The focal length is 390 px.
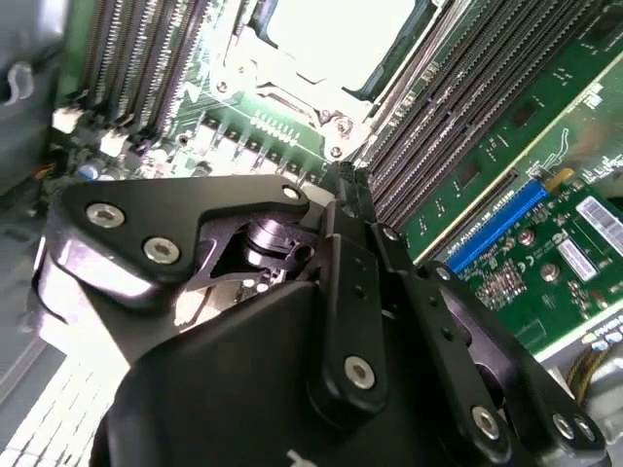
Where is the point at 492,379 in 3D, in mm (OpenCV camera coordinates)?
(49, 40, 103)

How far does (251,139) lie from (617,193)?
5.78 inches

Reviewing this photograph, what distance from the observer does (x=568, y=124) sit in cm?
16.2

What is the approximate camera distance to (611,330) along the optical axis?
13.1 cm

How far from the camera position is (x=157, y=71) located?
0.517ft

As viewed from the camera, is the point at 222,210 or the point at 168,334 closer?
the point at 168,334

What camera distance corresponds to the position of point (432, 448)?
69 millimetres

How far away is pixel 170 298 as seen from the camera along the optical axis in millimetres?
72

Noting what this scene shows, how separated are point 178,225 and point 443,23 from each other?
0.408ft

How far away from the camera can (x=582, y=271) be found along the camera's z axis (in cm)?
13.6

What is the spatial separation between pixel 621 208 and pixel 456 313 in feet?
0.262

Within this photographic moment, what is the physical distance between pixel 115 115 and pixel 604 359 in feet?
0.989

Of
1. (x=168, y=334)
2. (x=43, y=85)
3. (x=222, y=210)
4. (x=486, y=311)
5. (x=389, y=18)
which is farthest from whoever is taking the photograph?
(x=43, y=85)

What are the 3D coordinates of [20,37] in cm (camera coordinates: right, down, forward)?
(-10.4, -7.1, 13.8)

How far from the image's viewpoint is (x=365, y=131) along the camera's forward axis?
16.7 cm

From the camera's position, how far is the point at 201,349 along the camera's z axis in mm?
64

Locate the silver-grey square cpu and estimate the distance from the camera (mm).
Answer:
[337,34], 141 mm

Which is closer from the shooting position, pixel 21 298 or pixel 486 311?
pixel 486 311
